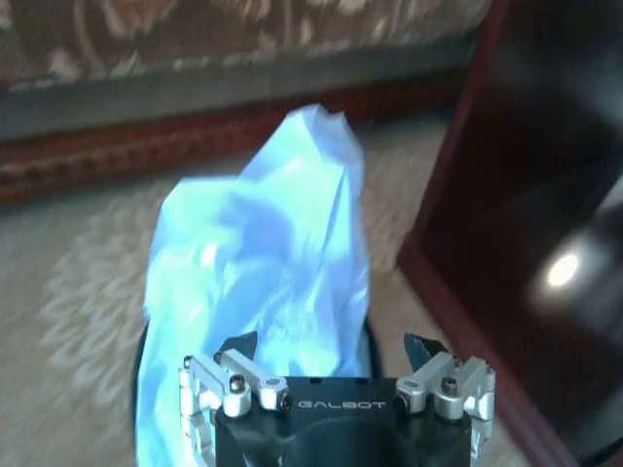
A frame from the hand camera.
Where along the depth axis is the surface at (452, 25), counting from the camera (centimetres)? About 80.8 centimetres
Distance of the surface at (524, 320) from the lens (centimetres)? About 50.2 centimetres
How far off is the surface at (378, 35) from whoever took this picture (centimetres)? About 69.9 centimetres
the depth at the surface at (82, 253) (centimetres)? About 62.0 centimetres
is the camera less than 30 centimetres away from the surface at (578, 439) No
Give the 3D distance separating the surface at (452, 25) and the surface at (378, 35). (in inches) About 9.8 inches
